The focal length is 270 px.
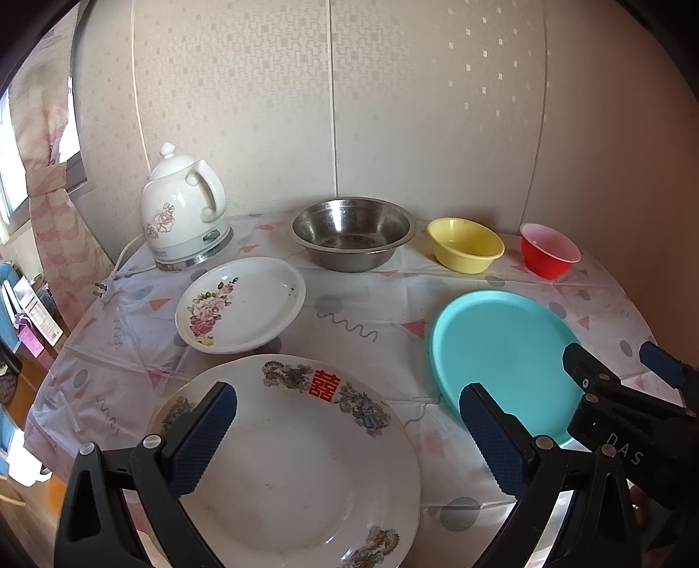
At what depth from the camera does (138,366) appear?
231 millimetres

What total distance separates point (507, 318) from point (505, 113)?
0.373m

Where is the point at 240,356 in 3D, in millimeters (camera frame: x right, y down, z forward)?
(-106, 51, 250)

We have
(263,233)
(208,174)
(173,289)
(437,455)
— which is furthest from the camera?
(263,233)

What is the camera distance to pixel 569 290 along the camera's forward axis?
1.045 feet

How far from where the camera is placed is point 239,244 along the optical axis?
16.07 inches

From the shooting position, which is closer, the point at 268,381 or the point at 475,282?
the point at 268,381

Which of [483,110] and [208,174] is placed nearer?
[208,174]

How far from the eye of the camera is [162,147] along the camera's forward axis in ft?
0.945

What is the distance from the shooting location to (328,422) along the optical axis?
0.185 metres

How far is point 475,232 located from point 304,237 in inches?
10.32

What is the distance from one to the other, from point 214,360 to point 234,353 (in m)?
0.024

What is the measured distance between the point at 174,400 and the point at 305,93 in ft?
1.499

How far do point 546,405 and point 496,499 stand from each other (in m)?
0.109

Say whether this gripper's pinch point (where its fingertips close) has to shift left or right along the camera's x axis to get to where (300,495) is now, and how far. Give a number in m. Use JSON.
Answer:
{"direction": "left", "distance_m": 0.034}

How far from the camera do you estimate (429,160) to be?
1.342 feet

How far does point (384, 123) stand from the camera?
0.370 meters

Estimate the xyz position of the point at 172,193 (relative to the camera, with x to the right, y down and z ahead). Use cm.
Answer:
(-25.2, -16.0, 30.1)

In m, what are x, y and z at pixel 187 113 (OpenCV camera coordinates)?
(-0.295, -0.353, 0.333)

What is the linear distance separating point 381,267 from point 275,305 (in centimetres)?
14.6

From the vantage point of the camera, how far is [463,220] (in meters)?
0.382

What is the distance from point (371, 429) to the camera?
0.171 meters

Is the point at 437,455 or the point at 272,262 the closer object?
the point at 437,455

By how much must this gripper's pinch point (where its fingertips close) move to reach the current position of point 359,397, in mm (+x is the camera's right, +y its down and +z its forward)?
(8, 32, 55)

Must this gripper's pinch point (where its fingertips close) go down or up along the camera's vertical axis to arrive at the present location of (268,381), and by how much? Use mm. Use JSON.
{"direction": "down", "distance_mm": 25}

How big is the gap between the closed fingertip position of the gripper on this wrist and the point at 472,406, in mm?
63

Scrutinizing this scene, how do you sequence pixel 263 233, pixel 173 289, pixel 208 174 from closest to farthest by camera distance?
pixel 208 174 → pixel 173 289 → pixel 263 233
